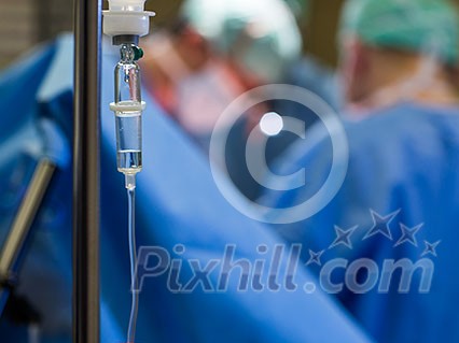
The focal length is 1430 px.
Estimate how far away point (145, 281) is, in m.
1.090
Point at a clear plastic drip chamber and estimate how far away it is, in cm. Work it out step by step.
Location: (128, 113)
Opposite edges: (127, 44), (129, 187)
Size in the image = sqrt((129 - 127)**2 + (187 - 44)**2) = 143 px
True size ~ 9.1 cm
Distance from the camera = focal length * true size / size in the image = 1430 * 9.1 / 143 = 91.0 cm
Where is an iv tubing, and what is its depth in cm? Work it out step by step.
Location: (133, 265)
Opposite edges: (133, 187), (133, 342)
Size in the image = 342 - 187 = 155 px
True size ~ 11.4 cm
Distance from the camera = focal length * true size / size in the image = 1430 * 11.4 / 155 = 105.2 cm
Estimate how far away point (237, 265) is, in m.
1.170
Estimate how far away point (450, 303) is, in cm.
157.1
